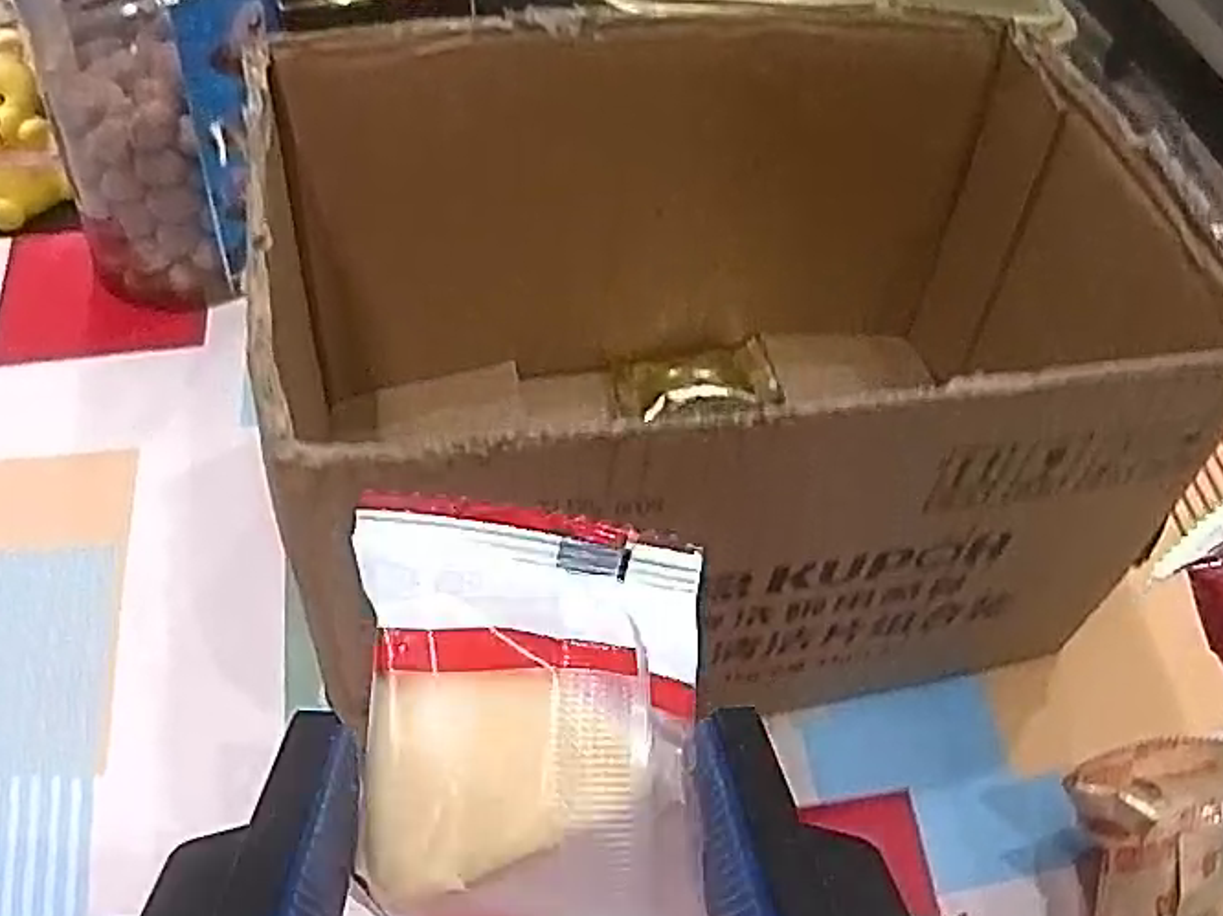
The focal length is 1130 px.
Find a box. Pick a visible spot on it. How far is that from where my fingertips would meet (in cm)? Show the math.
Where the fingertips would meet: pixel (519, 749), depth ≈ 13.1 cm
Box: pixel (1009, 338), depth ≈ 35.7 cm
Ahead = object depth - fingertip depth = 35.7 - 13.1 = 22.6 cm
Right of the fingertips ≈ 16.6 cm
Down from the fingertips ≈ -7.4 cm
Distance = sqrt(ahead^2 + right^2 + down^2) = sqrt(22.6^2 + 16.6^2 + (-7.4)^2) = 29.0 cm
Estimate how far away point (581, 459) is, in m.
0.210
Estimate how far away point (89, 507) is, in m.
0.381
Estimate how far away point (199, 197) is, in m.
0.404
